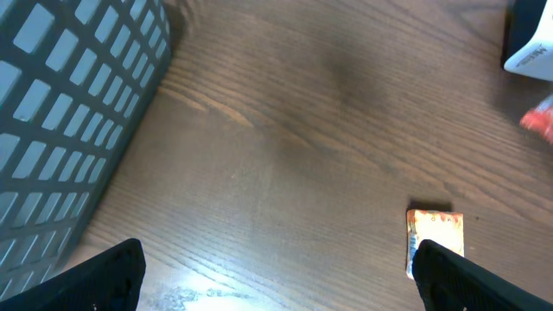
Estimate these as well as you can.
[INFO] depth order the spot at <92, 82> vs the spot at <338, 54> - farther: spot at <338, 54>
[INFO] the spot at <282, 118> camera distance (millimetres): 348
[INFO] depth of the spot at <254, 289> (millimetres): 313
[INFO] camera-to-spot at <321, 45> distance (millimetres): 366
[INFO] straight-line distance the spot at <92, 82> to the spot at <321, 45> (millimetres): 266
